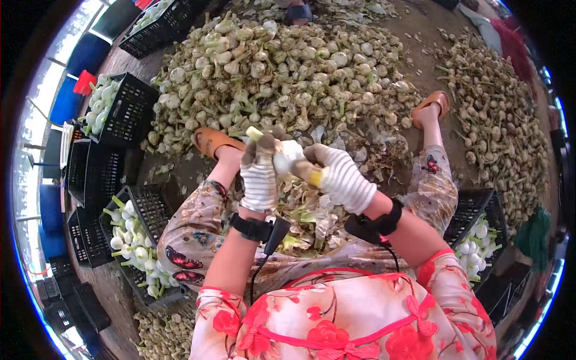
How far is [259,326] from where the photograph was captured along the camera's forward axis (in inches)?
7.15

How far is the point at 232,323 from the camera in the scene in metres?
0.201

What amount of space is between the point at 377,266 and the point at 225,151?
21.78 inches

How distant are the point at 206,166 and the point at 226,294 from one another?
57.2 centimetres

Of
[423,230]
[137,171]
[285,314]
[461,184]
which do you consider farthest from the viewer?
[137,171]

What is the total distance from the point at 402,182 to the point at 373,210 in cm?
47.9

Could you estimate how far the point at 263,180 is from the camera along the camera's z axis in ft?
0.888

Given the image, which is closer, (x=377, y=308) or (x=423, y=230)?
(x=377, y=308)

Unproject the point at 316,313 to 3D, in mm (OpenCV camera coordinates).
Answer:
(29, 152, 190)

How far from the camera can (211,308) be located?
22.4cm

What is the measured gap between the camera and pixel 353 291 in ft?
0.677

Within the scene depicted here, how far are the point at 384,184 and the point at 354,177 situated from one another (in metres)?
0.452

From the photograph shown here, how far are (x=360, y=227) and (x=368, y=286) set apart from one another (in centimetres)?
10.3

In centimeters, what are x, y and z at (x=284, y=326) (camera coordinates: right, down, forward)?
(-1.0, 16.2, 17.6)

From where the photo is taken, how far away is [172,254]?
1.050 ft

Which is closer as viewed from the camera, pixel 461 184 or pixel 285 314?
pixel 285 314

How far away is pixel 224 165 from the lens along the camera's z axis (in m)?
0.560

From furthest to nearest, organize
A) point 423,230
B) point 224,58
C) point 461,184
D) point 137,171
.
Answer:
1. point 137,171
2. point 461,184
3. point 224,58
4. point 423,230

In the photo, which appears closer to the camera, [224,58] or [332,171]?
[332,171]

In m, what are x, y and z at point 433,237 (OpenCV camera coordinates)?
(0.237, 0.078, 0.235)

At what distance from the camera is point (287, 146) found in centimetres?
28.2

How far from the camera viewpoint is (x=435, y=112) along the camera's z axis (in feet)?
1.649

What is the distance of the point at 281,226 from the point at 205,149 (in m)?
0.458
